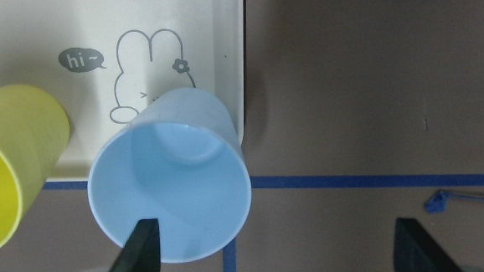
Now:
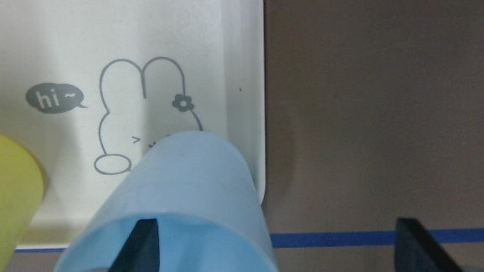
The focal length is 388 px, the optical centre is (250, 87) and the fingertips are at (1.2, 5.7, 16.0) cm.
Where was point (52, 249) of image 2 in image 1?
[74, 182]
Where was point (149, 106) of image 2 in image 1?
[154, 68]
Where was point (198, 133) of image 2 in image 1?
[191, 89]
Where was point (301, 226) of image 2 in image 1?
[271, 170]
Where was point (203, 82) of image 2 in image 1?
[196, 50]
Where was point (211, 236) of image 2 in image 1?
[199, 170]
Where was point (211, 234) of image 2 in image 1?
[199, 169]
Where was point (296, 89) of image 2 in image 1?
[268, 58]
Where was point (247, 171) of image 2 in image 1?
[229, 119]
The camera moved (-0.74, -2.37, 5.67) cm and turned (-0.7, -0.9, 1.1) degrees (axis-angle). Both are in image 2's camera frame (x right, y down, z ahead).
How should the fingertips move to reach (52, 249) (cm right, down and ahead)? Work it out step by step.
In image 1: (74, 182)
Lens distortion: small
Corrected for the turn = (74, 182) rotated by (0.7, 0.9, -1.1) degrees = (84, 180)
Shift in y = 180 - 249 = -69 px
Pixels from centre = 180 - 87 = 93 px
Depth = (focal length × move down - pixels from centre × move ahead) / shift = (388 × (-2.37) - 93 × 5.67) / (-69) = (-919.56 - 527.31) / (-69) = -1446.87 / (-69) = 21.0 cm
Right of the camera = (x - centre x) × depth / focal length = (52 - 250) × 21.0 / 388 = -10.7 cm
Down from the camera = (y - centre y) × depth / focal length = (249 - 87) × 21.0 / 388 = 8.8 cm
From the fingertips = (right, down, depth) - fingertips = (-10.7, 8.8, 21.0) - (1.2, 5.7, 16.0) = (-11.9, 3.1, 5.0) cm
If I closed now, would that point be between the fingertips? no
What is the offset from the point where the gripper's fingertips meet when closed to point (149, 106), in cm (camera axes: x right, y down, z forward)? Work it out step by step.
In image 1: (154, 68)
Lens distortion: small
Corrected for the turn = (154, 68) rotated by (0.7, 0.9, -1.1) degrees = (160, 65)
Shift in y = 65 - 106 = -41 px
Pixels from centre = 65 - 87 = -22 px
Depth = (focal length × move down - pixels from centre × move ahead) / shift = (388 × (-2.37) - (-22) × 5.67) / (-41) = (-919.56 - (-124.74)) / (-41) = -794.82 / (-41) = 19.4 cm
Right of the camera = (x - centre x) × depth / focal length = (149 - 250) × 19.4 / 388 = -5.0 cm
Down from the camera = (y - centre y) × depth / focal length = (106 - 87) × 19.4 / 388 = 0.9 cm
From the fingertips = (right, down, depth) - fingertips = (-5.0, 0.9, 19.4) - (1.2, 5.7, 16.0) = (-6.2, -4.8, 3.4) cm
If I closed now, would that point be between the fingertips? no
